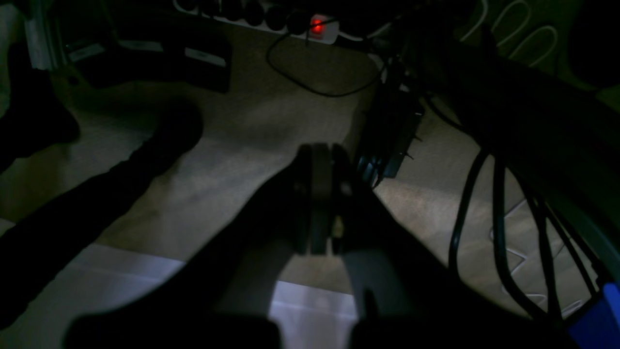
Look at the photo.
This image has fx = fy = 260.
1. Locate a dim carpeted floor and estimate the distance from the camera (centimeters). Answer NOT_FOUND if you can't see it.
(232, 146), 78.9 centimetres
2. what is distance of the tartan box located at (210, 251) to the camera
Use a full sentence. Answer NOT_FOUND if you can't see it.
NOT_FOUND
